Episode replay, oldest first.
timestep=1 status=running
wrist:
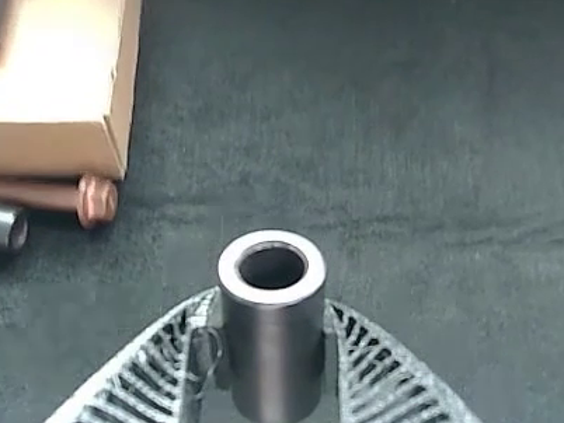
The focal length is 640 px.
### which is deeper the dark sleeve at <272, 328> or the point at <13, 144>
point at <13, 144>

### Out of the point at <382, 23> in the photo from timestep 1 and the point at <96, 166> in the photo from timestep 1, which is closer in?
point at <96, 166> in the photo from timestep 1

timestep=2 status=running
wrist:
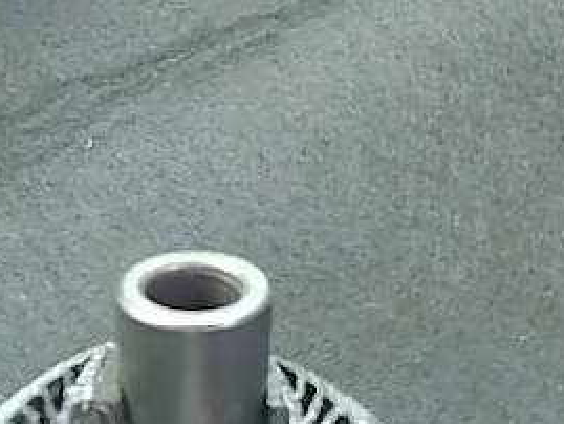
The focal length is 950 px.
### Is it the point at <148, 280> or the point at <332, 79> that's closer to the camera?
point at <148, 280>

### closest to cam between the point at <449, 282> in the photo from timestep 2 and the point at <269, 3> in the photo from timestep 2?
point at <449, 282> in the photo from timestep 2

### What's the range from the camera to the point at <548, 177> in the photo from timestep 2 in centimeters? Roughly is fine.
27

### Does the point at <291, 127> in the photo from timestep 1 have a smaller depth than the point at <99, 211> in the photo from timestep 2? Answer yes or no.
no

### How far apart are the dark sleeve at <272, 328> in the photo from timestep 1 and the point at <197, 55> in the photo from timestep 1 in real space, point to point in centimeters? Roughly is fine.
21

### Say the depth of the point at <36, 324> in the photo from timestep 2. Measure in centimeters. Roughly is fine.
21

